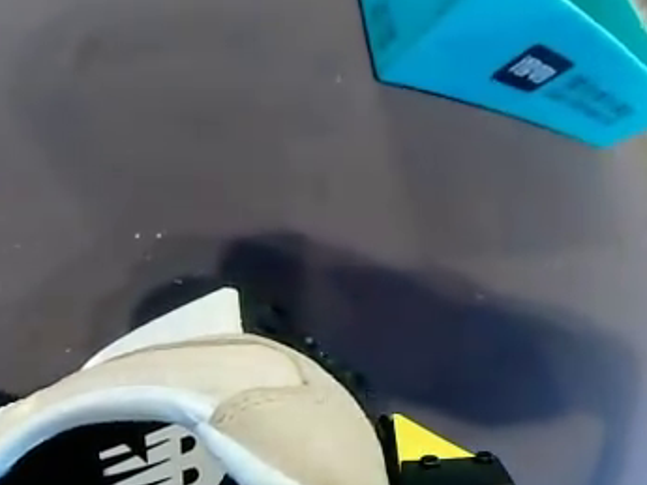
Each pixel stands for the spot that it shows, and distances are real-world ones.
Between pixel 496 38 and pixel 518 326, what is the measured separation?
224 millimetres

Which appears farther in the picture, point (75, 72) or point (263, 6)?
point (263, 6)

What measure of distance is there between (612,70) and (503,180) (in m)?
0.150

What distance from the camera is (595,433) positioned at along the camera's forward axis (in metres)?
0.303

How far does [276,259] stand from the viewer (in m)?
0.224

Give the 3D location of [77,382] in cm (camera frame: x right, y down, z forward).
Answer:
(-6.1, 3.2, 7.8)

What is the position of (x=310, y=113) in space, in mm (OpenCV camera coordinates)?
(-10, -87, 256)

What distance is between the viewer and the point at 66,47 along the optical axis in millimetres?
199

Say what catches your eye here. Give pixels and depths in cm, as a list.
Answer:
- heel collar (299,459): 6.6 cm

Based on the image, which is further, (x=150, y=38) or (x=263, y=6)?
(x=263, y=6)

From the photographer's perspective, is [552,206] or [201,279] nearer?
[201,279]

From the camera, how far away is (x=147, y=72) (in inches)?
8.57

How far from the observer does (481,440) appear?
0.808ft

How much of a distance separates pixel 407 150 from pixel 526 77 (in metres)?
0.126

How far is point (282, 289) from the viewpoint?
0.724 ft

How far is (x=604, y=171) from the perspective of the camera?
1.359 ft

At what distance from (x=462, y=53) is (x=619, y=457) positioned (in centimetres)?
46.9

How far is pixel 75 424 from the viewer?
77 mm
